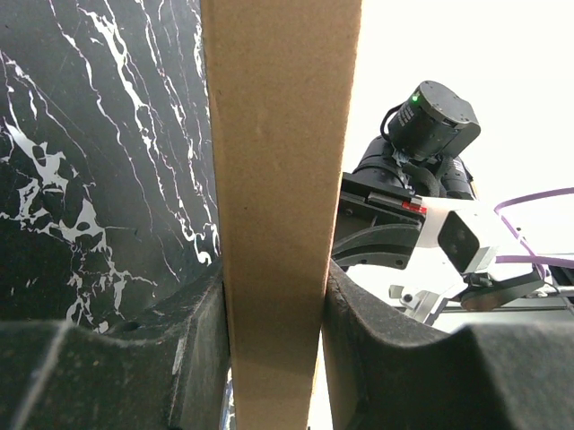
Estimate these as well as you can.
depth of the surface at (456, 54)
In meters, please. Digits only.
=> 0.631
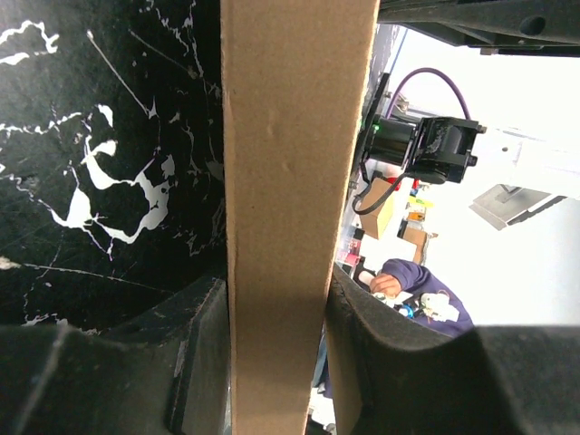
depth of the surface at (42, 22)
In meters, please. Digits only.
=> 0.065
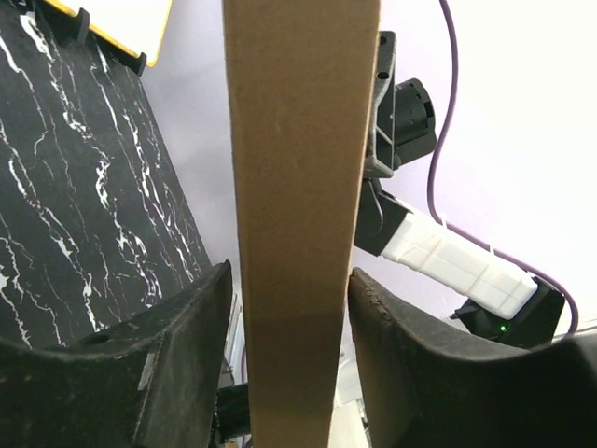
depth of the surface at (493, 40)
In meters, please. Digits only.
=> 0.574
